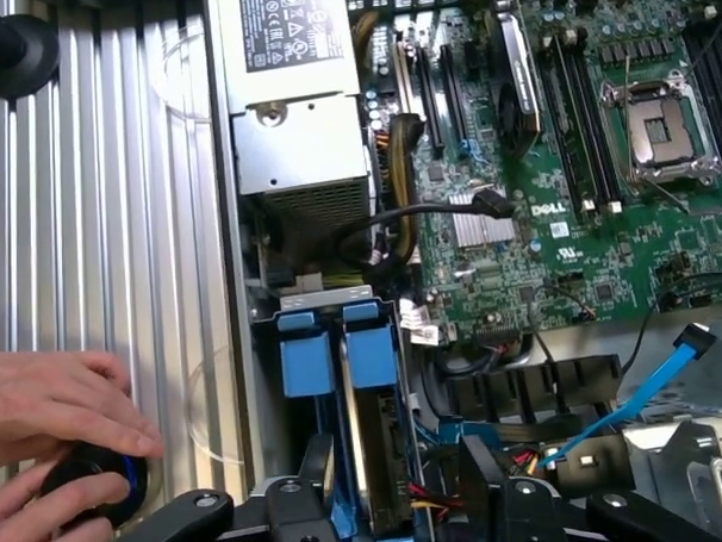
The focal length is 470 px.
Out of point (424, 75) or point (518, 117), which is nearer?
point (518, 117)

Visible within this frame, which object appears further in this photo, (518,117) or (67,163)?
(67,163)

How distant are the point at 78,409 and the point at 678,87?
0.511m

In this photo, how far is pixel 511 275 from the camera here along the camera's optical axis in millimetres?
364

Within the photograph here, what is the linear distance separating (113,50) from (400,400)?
43.1 centimetres

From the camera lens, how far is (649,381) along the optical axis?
0.795 ft

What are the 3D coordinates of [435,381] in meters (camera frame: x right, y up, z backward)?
(0.057, -0.085, -0.358)

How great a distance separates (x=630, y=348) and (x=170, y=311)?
37.4 cm

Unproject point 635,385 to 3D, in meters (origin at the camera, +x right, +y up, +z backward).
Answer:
(0.211, -0.088, -0.357)

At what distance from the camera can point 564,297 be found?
360mm

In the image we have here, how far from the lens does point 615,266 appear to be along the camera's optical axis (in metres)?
0.363

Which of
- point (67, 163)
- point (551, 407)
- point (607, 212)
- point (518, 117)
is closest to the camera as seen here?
point (551, 407)

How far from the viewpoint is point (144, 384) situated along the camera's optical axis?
385 mm

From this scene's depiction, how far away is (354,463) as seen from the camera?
221 mm

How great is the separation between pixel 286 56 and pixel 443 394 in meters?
0.255

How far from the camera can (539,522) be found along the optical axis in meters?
0.084

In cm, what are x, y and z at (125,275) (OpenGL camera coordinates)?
(-20.3, -0.4, -40.3)

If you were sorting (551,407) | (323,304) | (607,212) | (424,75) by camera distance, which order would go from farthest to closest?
(424,75)
(607,212)
(551,407)
(323,304)

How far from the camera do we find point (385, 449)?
0.217 meters

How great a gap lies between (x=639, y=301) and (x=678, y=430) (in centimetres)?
15.2

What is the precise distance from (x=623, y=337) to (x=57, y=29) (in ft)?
1.903

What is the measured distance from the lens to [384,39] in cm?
40.3

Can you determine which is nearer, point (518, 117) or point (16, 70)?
point (518, 117)
